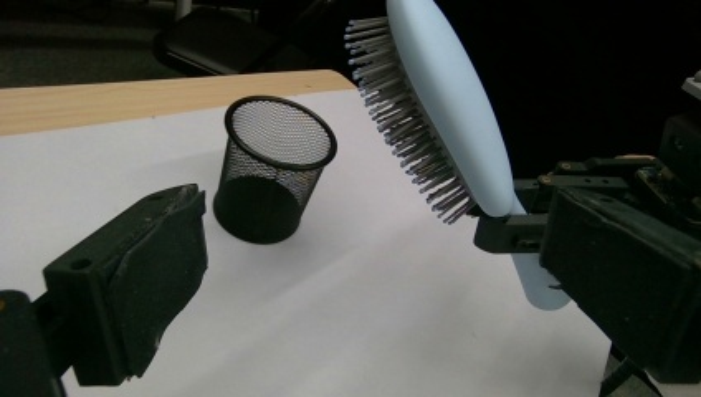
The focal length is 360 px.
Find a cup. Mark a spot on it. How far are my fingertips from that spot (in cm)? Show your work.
Where the fingertips would meet: at (382, 204), depth ≈ 11.2 cm
Cup: at (281, 144), depth ≈ 33.9 cm
Forward = object depth - fingertip depth = 33.9 - 11.2 = 22.7 cm
Right of the fingertips ≈ -7.5 cm
Down from the fingertips ≈ -5.3 cm
Total distance = sqrt(forward^2 + right^2 + down^2) = sqrt(22.7^2 + (-7.5)^2 + (-5.3)^2) = 24.5 cm
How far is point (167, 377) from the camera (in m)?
0.223
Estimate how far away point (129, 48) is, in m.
1.547
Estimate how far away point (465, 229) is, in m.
0.459
